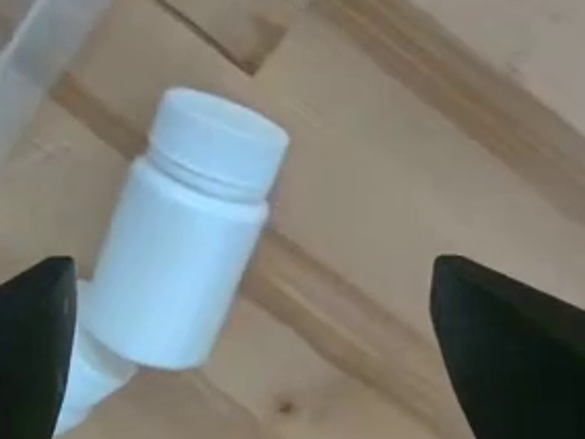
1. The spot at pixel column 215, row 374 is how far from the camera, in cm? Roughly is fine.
22 cm
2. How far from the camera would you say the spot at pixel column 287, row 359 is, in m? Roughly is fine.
0.22 m
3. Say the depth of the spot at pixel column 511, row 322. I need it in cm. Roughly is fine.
9 cm
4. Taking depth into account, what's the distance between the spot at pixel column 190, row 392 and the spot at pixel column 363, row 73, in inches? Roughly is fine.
5 in
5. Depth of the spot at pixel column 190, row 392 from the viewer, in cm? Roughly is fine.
23 cm
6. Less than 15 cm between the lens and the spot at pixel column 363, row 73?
no
